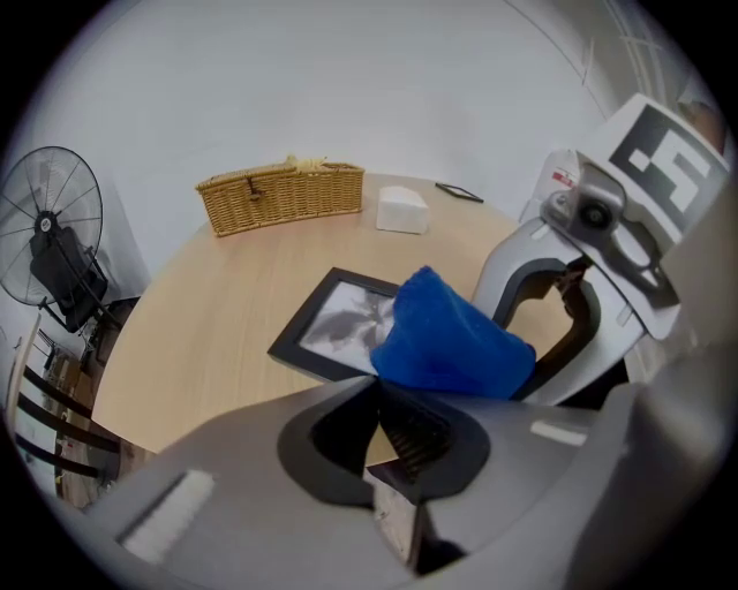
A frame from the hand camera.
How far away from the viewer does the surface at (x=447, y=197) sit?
58.5 centimetres
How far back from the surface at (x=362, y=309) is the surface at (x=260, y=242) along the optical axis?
8.5 centimetres
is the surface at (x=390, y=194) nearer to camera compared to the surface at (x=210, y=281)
no
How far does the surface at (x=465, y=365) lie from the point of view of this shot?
6.1 centimetres
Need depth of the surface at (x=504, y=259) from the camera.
9.0 centimetres
